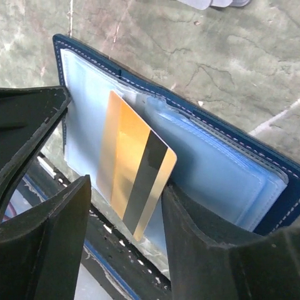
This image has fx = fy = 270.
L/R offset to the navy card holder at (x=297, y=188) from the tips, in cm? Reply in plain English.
The lateral shift required before the jaws line up with the navy card holder at (x=297, y=188) is 6.8 cm to the right.

